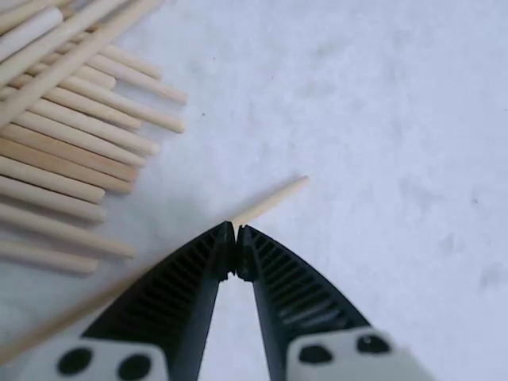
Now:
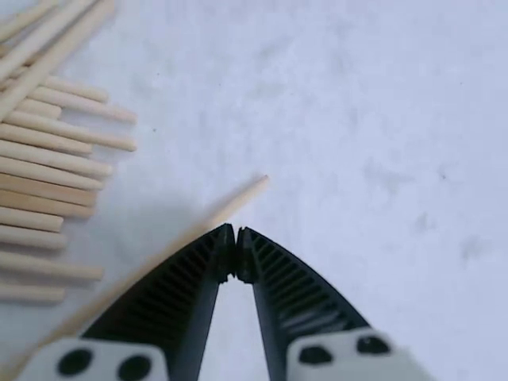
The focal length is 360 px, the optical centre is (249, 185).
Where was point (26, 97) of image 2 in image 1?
[84, 63]
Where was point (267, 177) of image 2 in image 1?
[306, 177]
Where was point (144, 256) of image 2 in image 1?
[177, 240]
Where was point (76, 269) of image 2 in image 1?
[111, 243]
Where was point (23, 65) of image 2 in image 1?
[86, 30]
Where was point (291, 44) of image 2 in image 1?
[346, 47]
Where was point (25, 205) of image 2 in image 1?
[69, 172]
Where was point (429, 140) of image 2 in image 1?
[466, 162]
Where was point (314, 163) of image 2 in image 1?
[353, 170]
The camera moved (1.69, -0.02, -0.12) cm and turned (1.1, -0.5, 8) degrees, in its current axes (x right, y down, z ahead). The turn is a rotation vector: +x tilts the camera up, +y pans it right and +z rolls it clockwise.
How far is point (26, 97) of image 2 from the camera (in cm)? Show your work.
In image 1: (84, 63)
Lens distortion: small
Without the rotation = (84, 63) rotated by (-1.1, 0.5, -8) degrees = (74, 95)
Shift in x = 74 - 26 = 48 px
Pixels from centre = 74 - 249 = -175 px
Depth = (focal length * move right - pixels from centre * move ahead) / shift = (360 * 1.69 - (-175) * (-0.12)) / 48 = (608.4 - 21) / 48 = 587.4 / 48 = 12.2 cm
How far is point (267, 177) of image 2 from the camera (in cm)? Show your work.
In image 1: (306, 177)
Lens distortion: small
Without the rotation = (306, 177) rotated by (-1.1, 0.5, -8) degrees = (308, 176)
Shift in x = 308 - 267 = 41 px
Pixels from centre = 308 - 249 = 59 px
Depth = (focal length * move right - pixels from centre * move ahead) / shift = (360 * 1.69 - 59 * (-0.12)) / 41 = (608.4 - (-7.08)) / 41 = 615.48 / 41 = 15.0 cm
